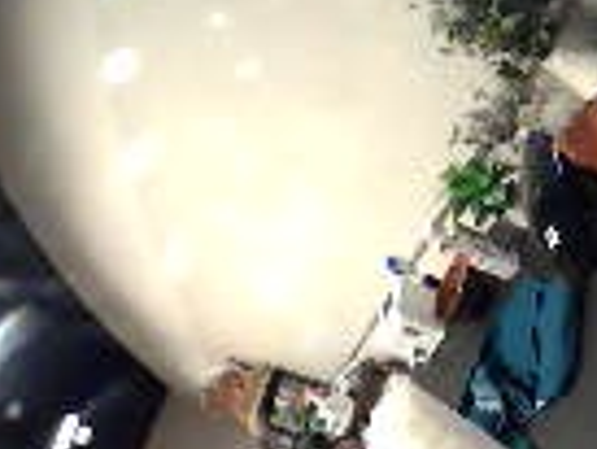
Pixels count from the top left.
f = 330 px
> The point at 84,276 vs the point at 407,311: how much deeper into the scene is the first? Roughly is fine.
1.8 m farther.
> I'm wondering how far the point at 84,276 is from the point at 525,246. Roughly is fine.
~3.2 m
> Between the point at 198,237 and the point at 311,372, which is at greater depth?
The farther one is the point at 311,372.
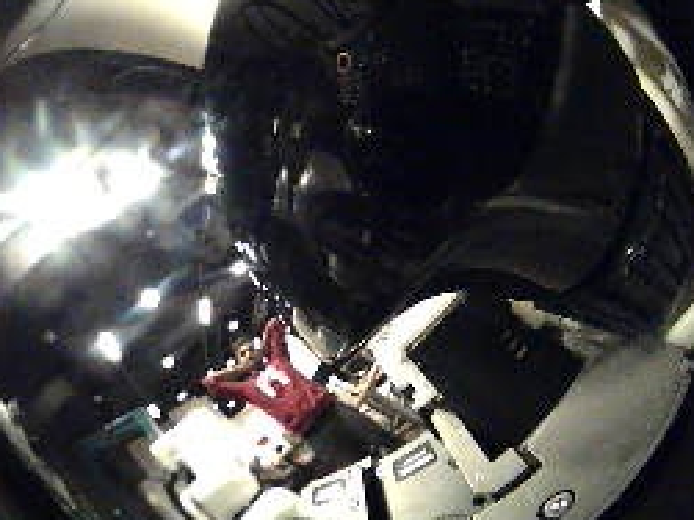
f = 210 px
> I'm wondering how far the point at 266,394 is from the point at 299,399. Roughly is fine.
~0.2 m
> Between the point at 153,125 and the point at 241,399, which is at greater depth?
The farther one is the point at 153,125.
